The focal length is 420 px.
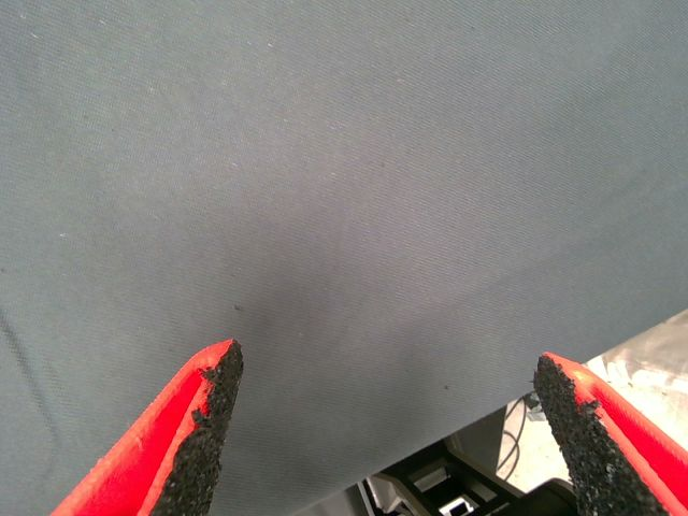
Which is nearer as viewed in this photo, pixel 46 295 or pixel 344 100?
pixel 46 295

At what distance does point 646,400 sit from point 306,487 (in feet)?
4.523

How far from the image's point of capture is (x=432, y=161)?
0.557 feet

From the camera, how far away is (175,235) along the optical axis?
0.143 metres

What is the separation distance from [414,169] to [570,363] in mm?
101

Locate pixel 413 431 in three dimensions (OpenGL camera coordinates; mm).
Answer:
(27, -73, -179)

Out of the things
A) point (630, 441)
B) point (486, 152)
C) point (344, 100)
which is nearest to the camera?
point (630, 441)

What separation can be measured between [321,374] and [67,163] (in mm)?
114

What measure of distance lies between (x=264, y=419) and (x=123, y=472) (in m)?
0.101

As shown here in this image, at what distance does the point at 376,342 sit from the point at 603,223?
0.126 m

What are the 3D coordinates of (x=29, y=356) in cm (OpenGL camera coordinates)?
(-10.4, -3.0, -13.3)

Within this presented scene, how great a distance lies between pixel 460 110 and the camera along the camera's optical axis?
0.561ft

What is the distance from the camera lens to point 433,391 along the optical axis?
0.180 meters

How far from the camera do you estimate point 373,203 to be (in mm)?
164

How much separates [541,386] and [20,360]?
15.5 cm

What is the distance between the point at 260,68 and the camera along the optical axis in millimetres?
146

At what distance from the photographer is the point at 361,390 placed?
170mm

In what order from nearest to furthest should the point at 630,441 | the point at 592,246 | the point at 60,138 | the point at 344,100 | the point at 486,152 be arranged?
the point at 630,441 < the point at 60,138 < the point at 344,100 < the point at 486,152 < the point at 592,246

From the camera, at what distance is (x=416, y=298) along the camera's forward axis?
173 millimetres

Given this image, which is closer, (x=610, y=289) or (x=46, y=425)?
(x=46, y=425)

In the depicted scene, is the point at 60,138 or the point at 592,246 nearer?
the point at 60,138

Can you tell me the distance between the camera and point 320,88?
0.503ft

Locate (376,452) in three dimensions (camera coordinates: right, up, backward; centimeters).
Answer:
(1.1, -8.0, -17.5)
